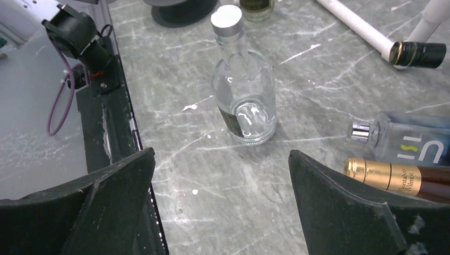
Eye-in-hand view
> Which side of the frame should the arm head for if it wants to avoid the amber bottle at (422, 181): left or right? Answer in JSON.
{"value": "left"}
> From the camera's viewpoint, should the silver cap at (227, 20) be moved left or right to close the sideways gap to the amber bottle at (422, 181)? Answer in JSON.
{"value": "right"}
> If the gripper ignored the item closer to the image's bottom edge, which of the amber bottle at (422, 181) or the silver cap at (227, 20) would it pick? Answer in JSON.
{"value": "the silver cap"}
